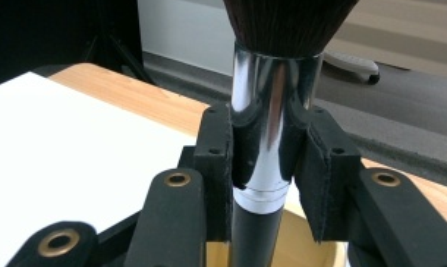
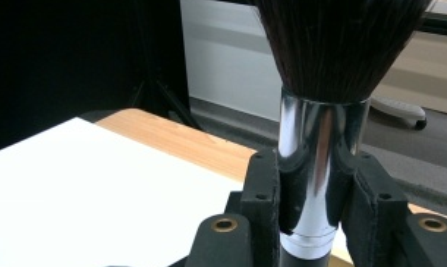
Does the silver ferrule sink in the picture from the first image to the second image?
Yes.

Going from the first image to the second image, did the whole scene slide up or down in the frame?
Down.

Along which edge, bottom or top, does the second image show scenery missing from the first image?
Top.

